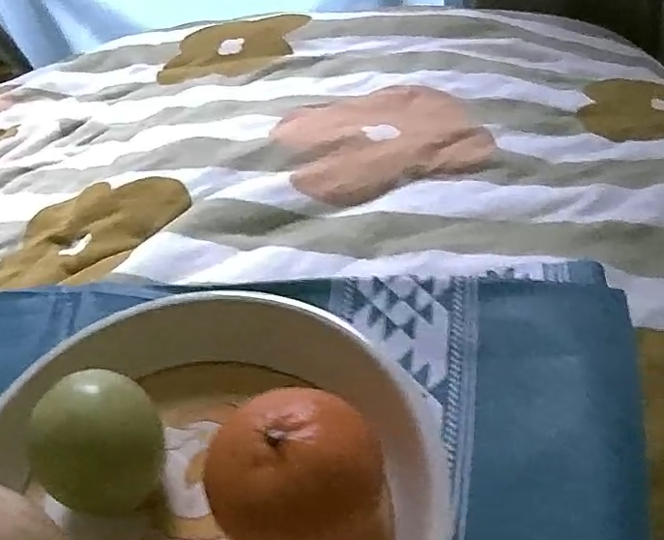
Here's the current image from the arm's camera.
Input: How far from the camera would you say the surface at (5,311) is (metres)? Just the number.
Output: 0.329
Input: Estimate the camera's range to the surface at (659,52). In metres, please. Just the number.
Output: 1.108
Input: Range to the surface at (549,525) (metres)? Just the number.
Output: 0.185
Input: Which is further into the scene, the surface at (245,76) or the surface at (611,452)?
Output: surface at (245,76)
